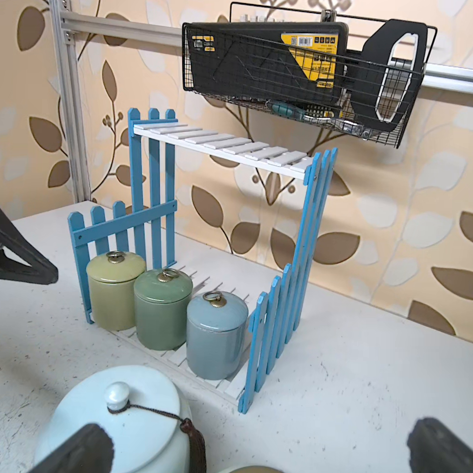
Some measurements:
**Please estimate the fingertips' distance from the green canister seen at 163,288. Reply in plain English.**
Around 14 inches to the green canister seen at 163,288.

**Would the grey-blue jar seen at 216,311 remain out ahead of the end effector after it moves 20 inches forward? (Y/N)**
N

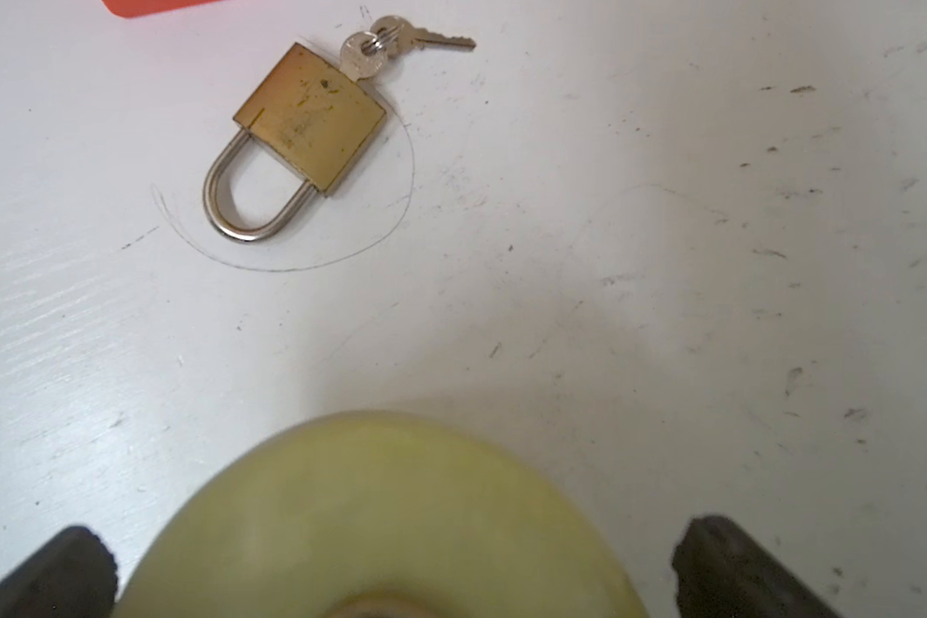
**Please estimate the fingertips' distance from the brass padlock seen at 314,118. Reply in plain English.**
Around 5 inches to the brass padlock seen at 314,118.

